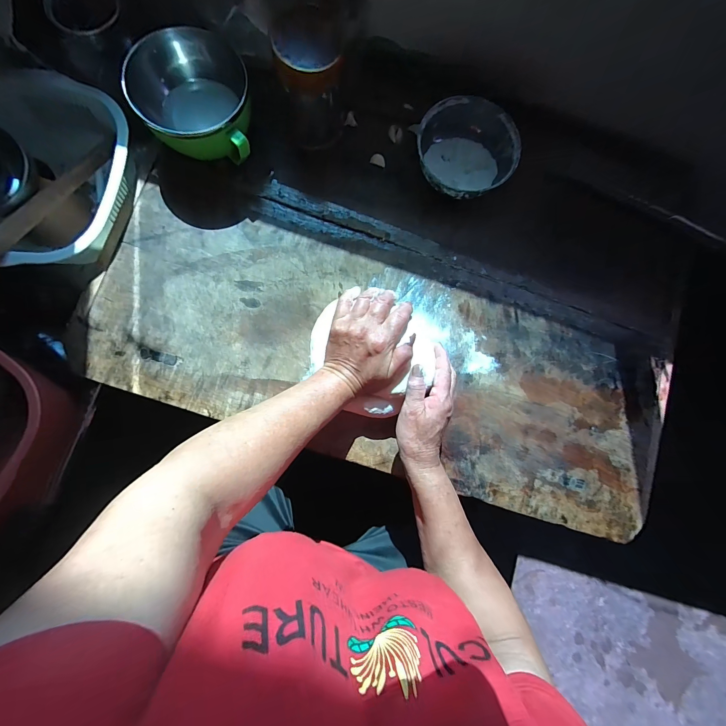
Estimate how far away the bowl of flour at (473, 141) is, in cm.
46.9
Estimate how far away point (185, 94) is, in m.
0.37
